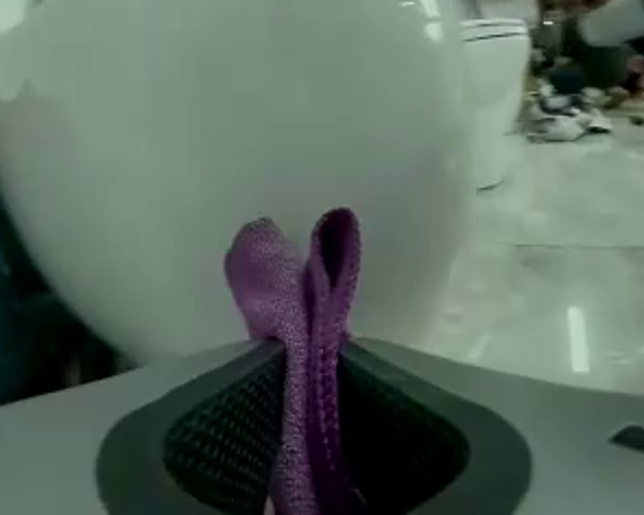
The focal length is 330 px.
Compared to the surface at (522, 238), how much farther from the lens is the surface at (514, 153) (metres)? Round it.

0.64 metres more distance.

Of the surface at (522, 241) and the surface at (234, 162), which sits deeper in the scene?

The surface at (522, 241) is the farther one.

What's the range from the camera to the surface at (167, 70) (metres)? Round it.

That's 0.13 metres.

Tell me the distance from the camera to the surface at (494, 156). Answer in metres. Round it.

Its depth is about 0.89 metres.

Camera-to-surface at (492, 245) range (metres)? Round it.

The surface at (492, 245) sits about 0.60 metres away.

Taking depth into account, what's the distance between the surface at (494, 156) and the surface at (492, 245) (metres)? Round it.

My estimate is 0.43 metres.

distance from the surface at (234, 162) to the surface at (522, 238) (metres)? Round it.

Around 0.61 metres.

